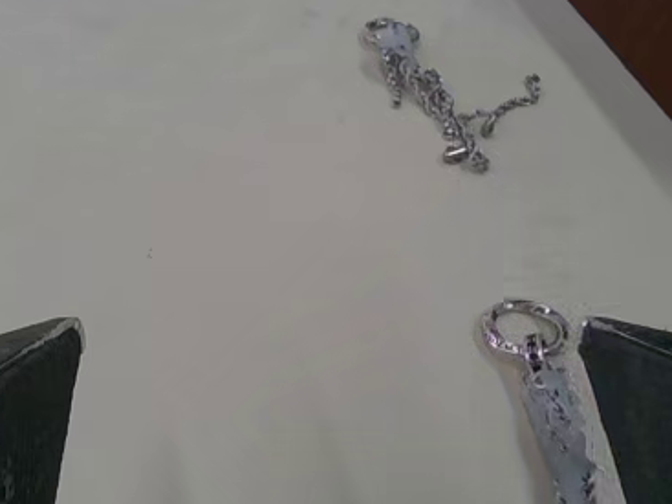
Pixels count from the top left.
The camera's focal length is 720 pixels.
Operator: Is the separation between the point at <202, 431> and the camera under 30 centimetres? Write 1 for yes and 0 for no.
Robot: 1
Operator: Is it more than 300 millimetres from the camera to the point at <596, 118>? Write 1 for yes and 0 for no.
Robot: 0
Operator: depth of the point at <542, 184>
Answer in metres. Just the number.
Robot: 0.217
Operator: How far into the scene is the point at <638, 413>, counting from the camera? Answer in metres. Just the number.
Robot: 0.090
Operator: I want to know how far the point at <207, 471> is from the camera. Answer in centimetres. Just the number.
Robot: 14.5
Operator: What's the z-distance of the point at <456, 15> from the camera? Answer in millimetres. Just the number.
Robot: 275
